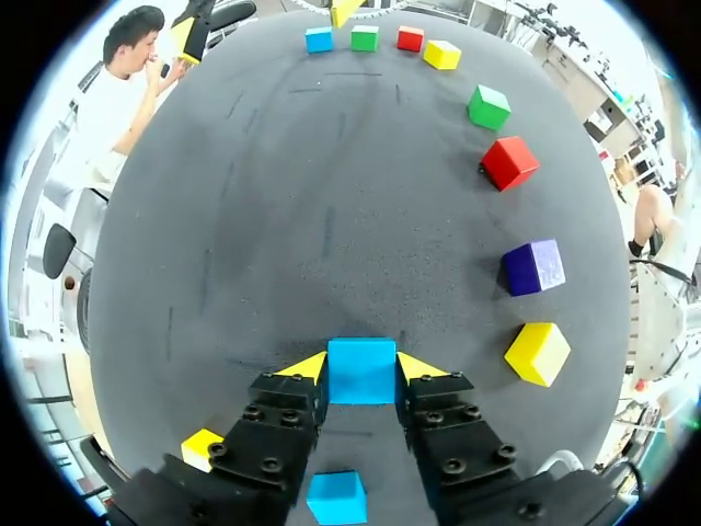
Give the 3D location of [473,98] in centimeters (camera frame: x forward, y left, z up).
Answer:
(15.3, -10.6, 15.9)

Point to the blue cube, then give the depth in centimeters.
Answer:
(362, 378), 9.7 centimeters

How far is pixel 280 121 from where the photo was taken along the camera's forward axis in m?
0.160

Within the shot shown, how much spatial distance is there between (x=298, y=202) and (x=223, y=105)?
0.169 metres

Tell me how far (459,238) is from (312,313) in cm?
10.5

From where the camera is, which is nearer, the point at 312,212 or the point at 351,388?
the point at 351,388

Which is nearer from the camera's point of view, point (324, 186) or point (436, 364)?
point (436, 364)

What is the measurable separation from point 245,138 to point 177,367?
0.192m

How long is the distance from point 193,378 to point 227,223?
0.116m

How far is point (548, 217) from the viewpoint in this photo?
150 mm

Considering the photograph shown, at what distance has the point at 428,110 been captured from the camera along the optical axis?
16.7 cm

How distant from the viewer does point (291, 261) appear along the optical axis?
13.7cm

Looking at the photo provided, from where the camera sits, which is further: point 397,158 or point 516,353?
point 397,158

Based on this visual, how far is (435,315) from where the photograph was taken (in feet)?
0.435

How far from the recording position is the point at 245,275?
134mm

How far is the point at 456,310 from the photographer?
0.133 metres

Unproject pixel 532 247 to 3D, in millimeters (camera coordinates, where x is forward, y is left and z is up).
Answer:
(111, -104, 13)

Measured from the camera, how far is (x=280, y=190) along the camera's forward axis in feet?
0.480
